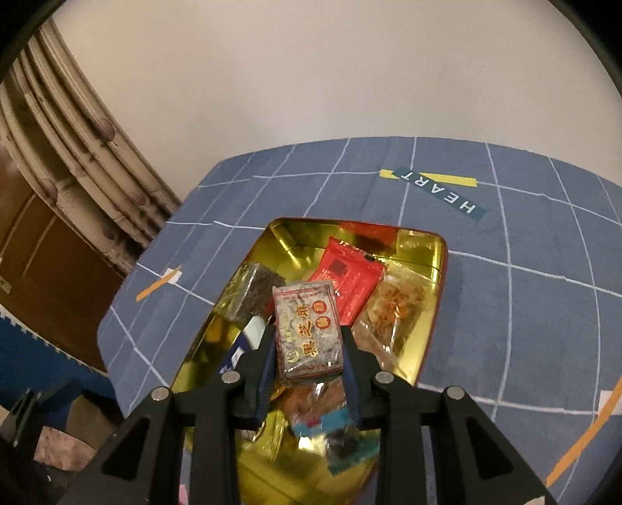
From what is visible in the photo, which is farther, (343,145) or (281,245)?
(343,145)

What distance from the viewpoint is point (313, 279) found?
20.4 centimetres

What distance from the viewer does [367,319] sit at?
17.5 cm

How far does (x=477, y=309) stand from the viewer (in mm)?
161

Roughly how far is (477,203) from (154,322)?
0.468m

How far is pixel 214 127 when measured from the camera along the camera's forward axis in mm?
514

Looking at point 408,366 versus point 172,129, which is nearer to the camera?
point 408,366

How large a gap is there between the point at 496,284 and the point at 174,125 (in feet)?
2.711

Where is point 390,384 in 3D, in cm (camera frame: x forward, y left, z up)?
(7.2, -2.9, -4.0)

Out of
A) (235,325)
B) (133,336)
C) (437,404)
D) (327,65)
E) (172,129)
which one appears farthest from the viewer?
(172,129)

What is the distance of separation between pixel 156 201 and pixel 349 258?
103.5 centimetres

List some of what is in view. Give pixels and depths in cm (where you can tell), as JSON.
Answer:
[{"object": "clear-wrapped sesame cake packet", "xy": [307, 330]}, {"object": "red packet", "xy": [345, 276], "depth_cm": 20.4}, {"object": "gold-lined tin tray", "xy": [435, 272]}]

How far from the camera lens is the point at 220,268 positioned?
31.9 centimetres

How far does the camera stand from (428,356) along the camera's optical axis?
0.524 feet

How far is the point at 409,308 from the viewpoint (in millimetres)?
169

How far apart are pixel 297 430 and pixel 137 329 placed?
1.102ft

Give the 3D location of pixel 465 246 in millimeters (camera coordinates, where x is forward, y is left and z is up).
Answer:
(197, -157, 22)

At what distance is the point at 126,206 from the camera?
78.3 centimetres
